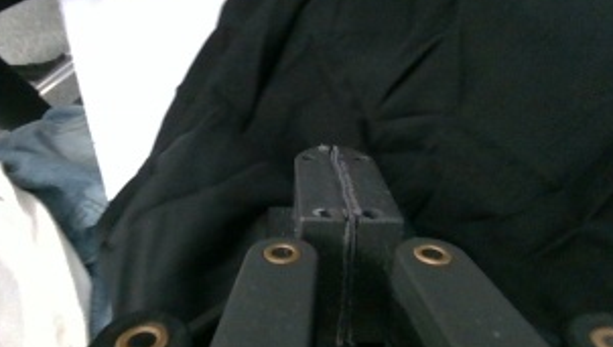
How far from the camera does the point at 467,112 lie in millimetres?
140

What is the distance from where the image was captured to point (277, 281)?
0.065m

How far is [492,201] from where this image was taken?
0.426ft

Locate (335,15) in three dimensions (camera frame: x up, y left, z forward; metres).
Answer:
(0.061, -0.011, 0.166)

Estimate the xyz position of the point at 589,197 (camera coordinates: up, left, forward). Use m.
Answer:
(-0.006, -0.076, 0.122)

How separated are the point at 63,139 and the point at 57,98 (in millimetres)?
1020

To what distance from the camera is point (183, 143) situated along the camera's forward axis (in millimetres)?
169

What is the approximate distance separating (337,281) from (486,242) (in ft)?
0.209

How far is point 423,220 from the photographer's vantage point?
135 millimetres

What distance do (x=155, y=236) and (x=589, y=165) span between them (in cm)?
14.0

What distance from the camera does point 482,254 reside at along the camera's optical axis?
12.7 centimetres

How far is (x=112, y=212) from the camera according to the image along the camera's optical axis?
18.0 centimetres

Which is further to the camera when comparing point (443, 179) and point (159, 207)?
point (159, 207)

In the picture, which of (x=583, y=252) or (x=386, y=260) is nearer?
(x=386, y=260)

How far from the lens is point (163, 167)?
17.0cm

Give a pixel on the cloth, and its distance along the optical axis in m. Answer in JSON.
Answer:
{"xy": [514, 57], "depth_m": 0.140}

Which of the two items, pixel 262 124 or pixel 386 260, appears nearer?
pixel 386 260
